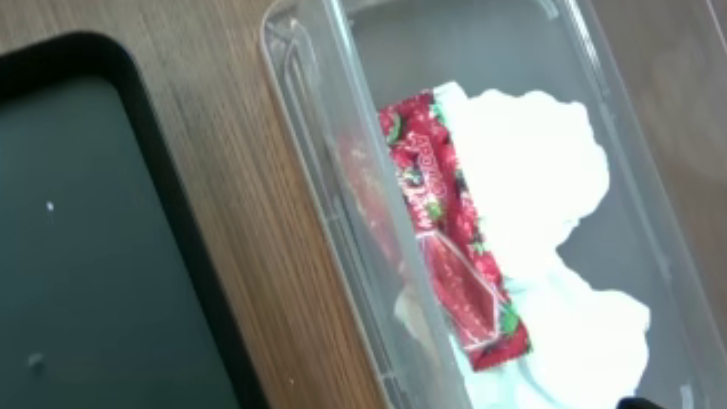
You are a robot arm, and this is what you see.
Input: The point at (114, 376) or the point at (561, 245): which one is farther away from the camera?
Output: point at (561, 245)
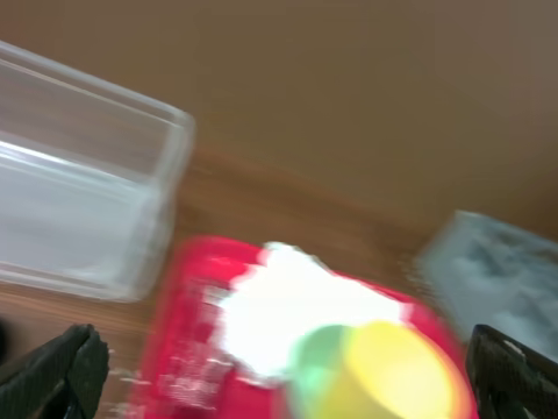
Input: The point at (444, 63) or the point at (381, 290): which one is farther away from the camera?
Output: point at (444, 63)
